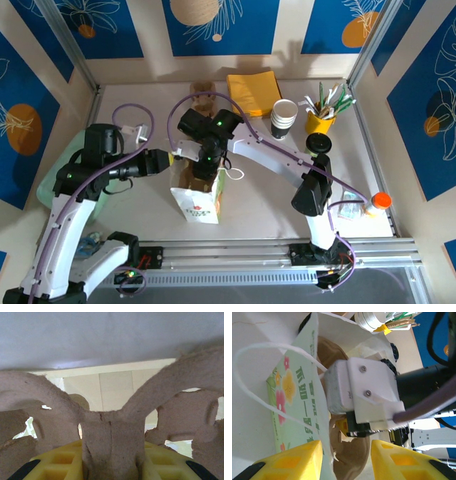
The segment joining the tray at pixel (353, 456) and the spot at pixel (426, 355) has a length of 706 millimeters.
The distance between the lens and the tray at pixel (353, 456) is 225 millimeters.
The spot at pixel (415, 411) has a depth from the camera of 72 millimeters.
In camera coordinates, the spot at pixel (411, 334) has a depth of 736 millimeters.
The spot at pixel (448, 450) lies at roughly 732 millimeters from the camera.
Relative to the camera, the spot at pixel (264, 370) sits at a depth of 328 millimeters.
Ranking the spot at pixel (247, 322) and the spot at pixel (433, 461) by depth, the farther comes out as the spot at pixel (247, 322).
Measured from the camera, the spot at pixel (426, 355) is 709 millimeters away.
